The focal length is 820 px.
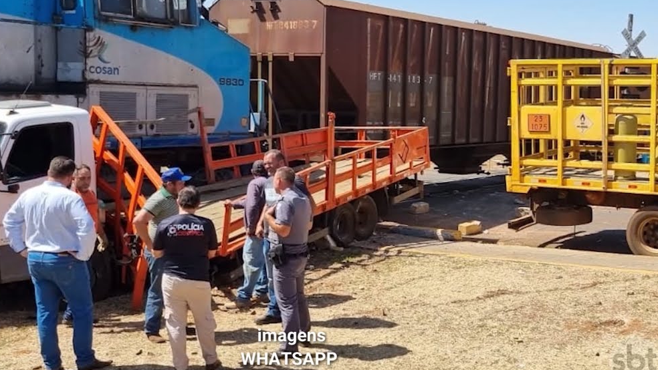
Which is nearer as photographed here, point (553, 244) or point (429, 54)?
point (553, 244)

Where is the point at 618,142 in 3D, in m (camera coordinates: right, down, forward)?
(3.92, -0.58, 11.34)

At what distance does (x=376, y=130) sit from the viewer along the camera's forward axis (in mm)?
14060

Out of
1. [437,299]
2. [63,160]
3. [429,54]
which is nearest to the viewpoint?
[63,160]

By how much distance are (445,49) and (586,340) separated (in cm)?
1107

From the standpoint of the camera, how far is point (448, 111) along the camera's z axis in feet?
57.6

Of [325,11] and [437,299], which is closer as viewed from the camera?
[437,299]

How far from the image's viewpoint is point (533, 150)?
519 inches

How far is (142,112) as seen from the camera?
10.6 meters

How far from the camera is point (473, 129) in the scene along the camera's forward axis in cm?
1848

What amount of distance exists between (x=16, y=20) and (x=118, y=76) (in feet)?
4.49

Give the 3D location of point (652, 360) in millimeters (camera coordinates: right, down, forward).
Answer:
(2482, 1350, 6458)

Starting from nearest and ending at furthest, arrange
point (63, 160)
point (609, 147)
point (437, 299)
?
point (63, 160), point (437, 299), point (609, 147)

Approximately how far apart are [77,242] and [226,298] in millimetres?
2948

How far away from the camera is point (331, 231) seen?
11.2 metres

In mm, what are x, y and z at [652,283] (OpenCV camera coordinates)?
(3440, 1049, 8949)

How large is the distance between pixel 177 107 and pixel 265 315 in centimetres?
436

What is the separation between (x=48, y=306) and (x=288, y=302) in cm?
182

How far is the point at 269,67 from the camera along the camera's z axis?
14.8 metres

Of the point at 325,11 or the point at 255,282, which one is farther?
the point at 325,11

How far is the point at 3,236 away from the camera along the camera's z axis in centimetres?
753

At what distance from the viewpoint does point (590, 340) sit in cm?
699

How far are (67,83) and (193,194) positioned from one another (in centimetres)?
482
